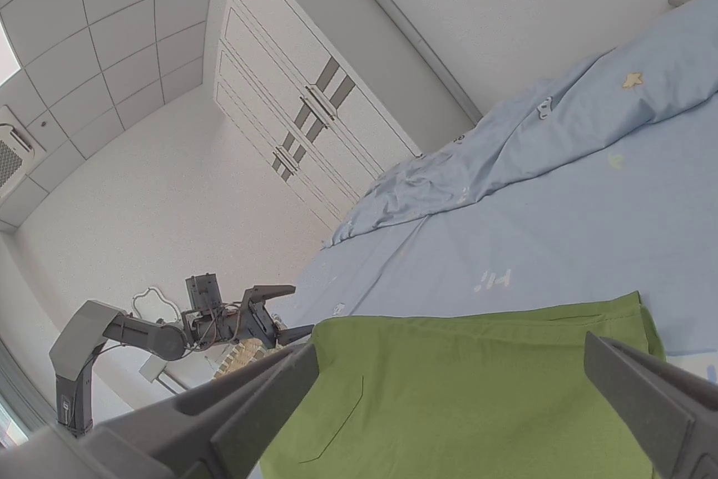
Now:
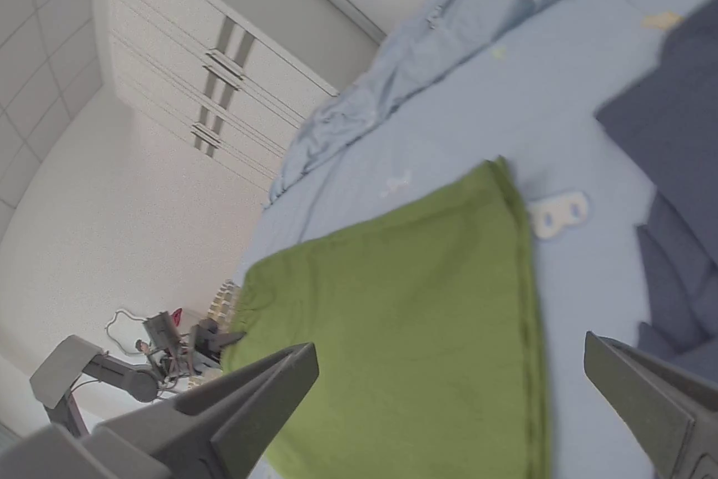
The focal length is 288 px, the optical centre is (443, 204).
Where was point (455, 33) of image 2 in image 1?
[568, 129]
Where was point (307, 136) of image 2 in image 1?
[386, 192]
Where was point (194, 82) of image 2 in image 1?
[288, 109]
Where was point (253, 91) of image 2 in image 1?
[341, 133]
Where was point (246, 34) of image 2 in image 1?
[347, 80]
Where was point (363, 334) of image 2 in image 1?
[437, 448]
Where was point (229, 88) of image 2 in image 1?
[319, 124]
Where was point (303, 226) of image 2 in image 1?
[370, 286]
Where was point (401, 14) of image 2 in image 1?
[494, 90]
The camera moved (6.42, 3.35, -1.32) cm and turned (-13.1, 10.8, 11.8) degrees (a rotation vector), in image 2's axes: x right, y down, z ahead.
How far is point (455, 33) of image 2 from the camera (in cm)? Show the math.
In image 1: (568, 129)
Lens distortion: too large to triangulate
Depth by eye ≈ 44.2 cm
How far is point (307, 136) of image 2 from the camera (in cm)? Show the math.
In image 1: (386, 192)
Lens distortion: too large to triangulate
Depth by eye ≈ 87.4 cm
